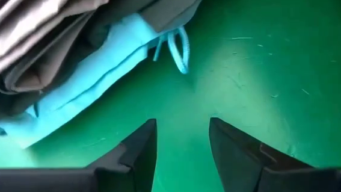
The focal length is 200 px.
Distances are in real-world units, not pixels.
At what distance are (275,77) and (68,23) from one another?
159mm

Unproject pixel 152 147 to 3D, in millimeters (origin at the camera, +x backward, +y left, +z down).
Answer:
(-86, 8, 23)

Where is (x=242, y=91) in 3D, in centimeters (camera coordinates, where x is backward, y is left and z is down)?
(-16.9, -6.2, -0.4)

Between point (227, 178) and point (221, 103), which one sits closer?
point (227, 178)

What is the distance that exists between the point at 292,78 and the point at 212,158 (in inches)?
3.65

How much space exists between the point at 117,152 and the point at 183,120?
4.48 inches

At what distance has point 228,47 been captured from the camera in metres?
0.18

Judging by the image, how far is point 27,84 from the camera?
0.12 meters

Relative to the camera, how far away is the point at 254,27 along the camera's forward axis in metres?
0.18

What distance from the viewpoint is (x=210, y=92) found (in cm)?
17.5

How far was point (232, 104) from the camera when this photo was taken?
16.9cm

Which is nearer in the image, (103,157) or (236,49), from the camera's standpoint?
(103,157)

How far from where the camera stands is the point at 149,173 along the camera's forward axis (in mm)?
78

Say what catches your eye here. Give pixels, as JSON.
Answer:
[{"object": "teal drawstring", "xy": [179, 48]}]

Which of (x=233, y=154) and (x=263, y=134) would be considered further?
(x=263, y=134)

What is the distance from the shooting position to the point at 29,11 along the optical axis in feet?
0.30

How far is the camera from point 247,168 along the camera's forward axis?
6.8cm

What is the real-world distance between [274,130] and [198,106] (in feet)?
0.21
